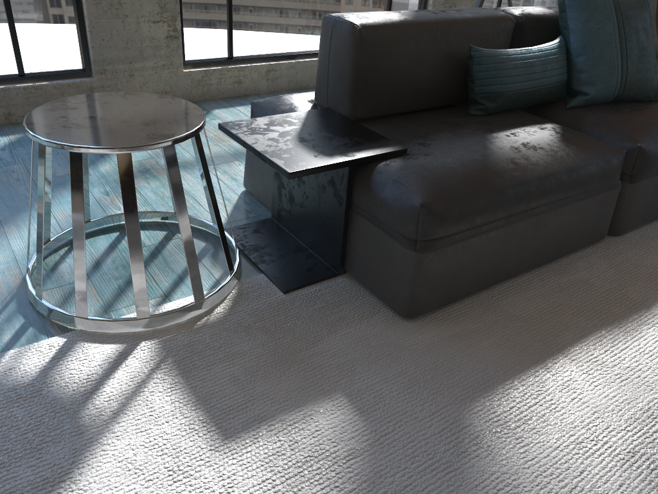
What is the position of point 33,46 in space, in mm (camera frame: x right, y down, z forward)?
(-1390, -942, 2682)

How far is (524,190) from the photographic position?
166 cm

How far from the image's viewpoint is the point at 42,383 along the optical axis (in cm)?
131

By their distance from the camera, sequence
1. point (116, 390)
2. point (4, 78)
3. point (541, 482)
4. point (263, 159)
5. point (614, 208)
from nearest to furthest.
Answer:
point (541, 482)
point (116, 390)
point (263, 159)
point (614, 208)
point (4, 78)

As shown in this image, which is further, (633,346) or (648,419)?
(633,346)

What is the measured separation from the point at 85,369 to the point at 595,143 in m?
1.71

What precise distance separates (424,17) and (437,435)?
1393 mm

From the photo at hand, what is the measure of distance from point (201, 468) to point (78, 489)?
0.75ft

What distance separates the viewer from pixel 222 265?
179 cm

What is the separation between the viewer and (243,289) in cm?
168

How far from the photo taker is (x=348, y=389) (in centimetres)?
136

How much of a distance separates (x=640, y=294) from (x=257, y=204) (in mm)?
1341

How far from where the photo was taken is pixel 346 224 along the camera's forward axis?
168 centimetres

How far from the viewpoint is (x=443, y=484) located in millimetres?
1146

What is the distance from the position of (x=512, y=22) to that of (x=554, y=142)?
609 millimetres

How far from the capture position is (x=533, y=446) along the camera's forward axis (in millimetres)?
1248

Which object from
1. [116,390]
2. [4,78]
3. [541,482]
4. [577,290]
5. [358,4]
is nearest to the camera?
[541,482]

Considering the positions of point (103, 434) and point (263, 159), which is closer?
point (103, 434)

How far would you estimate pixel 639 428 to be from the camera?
1316 mm

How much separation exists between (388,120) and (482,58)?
1.27ft

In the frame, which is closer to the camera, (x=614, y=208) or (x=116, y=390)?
(x=116, y=390)

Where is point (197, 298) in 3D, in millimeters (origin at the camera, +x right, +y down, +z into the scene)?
(-358, 139, 1551)

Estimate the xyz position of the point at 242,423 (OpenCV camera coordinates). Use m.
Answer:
(-0.19, 0.39, 1.25)
